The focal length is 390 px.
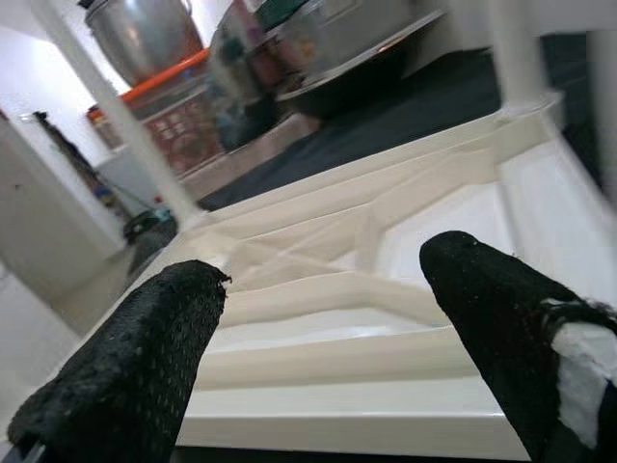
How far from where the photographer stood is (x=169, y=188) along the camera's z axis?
0.603 meters

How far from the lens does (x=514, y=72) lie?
0.377 m

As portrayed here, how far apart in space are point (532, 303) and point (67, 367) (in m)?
0.075

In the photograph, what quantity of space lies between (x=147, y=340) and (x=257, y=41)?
124.9cm

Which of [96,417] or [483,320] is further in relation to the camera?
[483,320]

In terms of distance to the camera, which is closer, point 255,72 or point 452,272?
point 452,272

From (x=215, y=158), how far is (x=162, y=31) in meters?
0.370

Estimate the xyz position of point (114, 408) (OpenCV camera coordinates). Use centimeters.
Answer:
(-2.9, 2.6, 5.7)

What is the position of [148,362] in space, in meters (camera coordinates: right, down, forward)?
(-0.027, 0.021, 0.064)

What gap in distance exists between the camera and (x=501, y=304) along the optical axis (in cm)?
7.3

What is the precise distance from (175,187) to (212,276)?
54.5 centimetres

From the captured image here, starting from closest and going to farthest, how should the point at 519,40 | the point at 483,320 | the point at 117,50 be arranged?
the point at 483,320 → the point at 519,40 → the point at 117,50

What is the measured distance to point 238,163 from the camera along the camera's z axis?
1.168 meters

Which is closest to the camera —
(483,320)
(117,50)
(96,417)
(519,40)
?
(96,417)

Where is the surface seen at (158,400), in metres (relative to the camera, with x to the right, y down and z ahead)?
(-0.026, 0.029, 0.067)

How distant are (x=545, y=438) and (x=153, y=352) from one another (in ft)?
0.224

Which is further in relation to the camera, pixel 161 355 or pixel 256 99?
pixel 256 99

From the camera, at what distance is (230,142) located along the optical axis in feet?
3.757

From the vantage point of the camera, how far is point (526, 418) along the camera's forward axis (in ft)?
0.231

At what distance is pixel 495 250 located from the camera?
0.282 feet

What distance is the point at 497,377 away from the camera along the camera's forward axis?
78 millimetres

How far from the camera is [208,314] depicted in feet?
0.307
